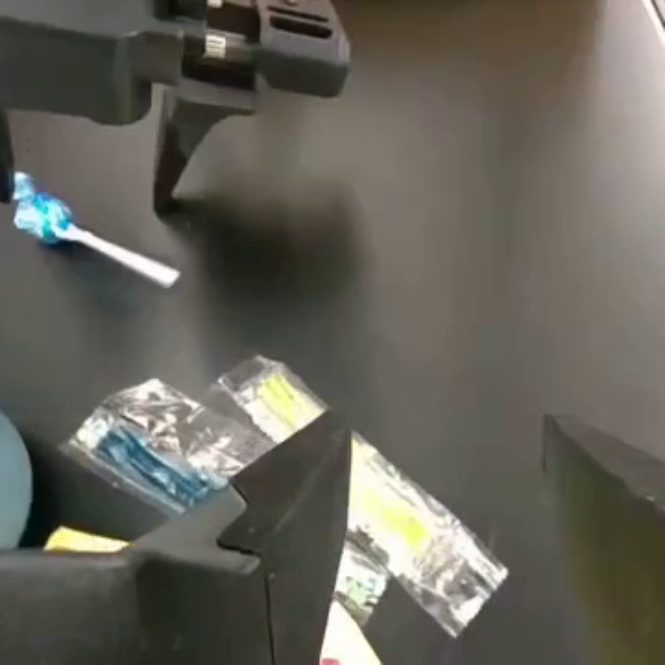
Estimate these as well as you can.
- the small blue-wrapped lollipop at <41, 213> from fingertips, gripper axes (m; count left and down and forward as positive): (0.161, -0.019, 0.160)
